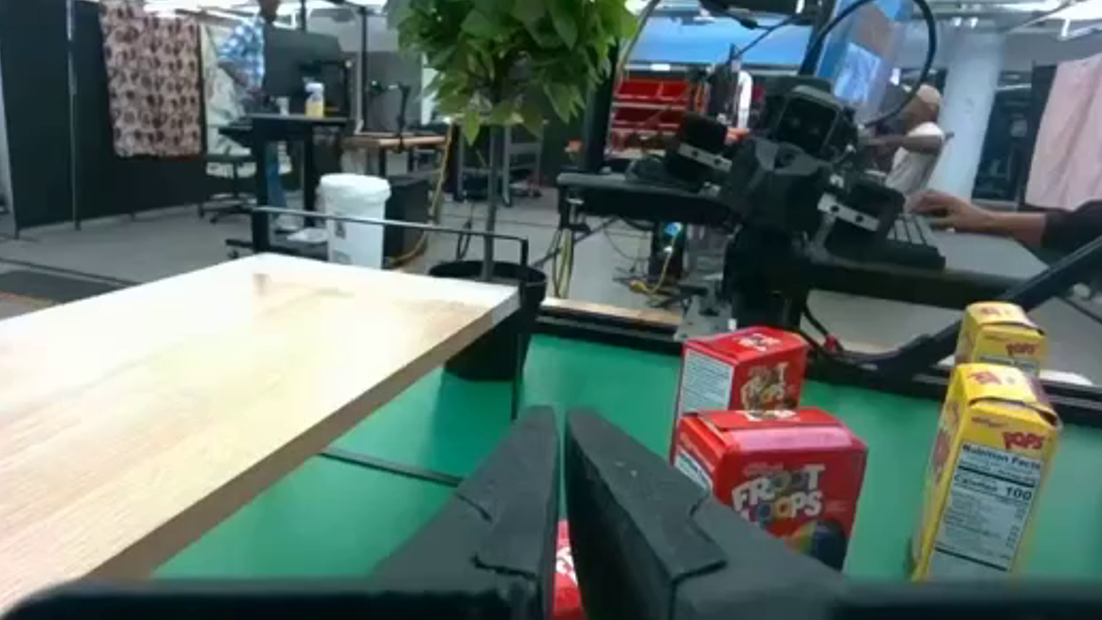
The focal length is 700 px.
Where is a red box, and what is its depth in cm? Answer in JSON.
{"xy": [779, 458], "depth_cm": 30.4}
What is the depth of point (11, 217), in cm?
453.0
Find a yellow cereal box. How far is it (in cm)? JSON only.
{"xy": [1002, 338], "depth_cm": 49.8}
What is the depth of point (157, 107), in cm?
517.5
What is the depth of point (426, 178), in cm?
450.5
